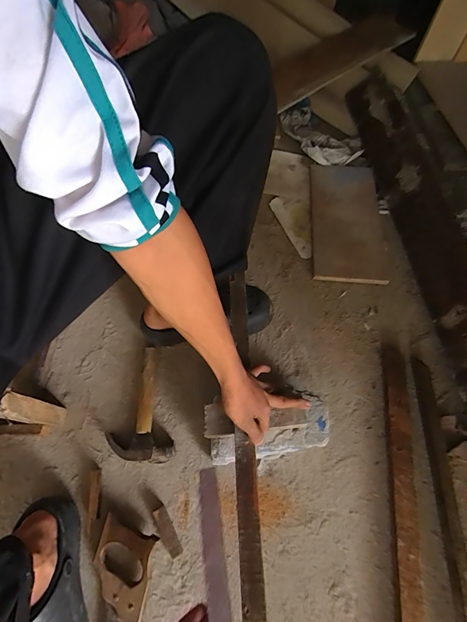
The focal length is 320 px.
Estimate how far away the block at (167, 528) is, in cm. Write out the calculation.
Edge pixels: (156, 508), (177, 557)
Real size ~ 9.0 cm
Apparent size = sqrt((177 - 156)**2 + (557 - 508)**2) = 53 px
Distance from the camera = focal length * real size / apparent size = 320 * 9.0 / 53 = 54.3 cm
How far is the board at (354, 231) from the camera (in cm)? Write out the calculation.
Edge pixels: (346, 166), (351, 283)
Real size ~ 30.4 cm
Apparent size = sqrt((351 - 346)**2 + (283 - 166)**2) = 117 px
Distance from the camera = focal length * real size / apparent size = 320 * 30.4 / 117 = 83.1 cm
